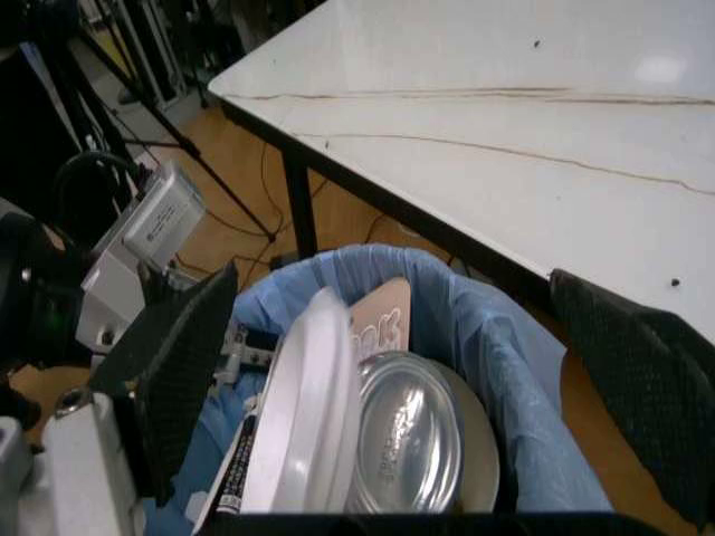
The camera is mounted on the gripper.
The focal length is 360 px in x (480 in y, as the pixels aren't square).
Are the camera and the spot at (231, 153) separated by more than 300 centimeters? No.
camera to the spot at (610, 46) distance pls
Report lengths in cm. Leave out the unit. 37.7
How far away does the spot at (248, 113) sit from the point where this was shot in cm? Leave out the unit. 53.2
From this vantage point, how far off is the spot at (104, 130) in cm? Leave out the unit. 99.5
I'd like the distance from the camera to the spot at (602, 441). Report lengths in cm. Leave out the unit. 87.5
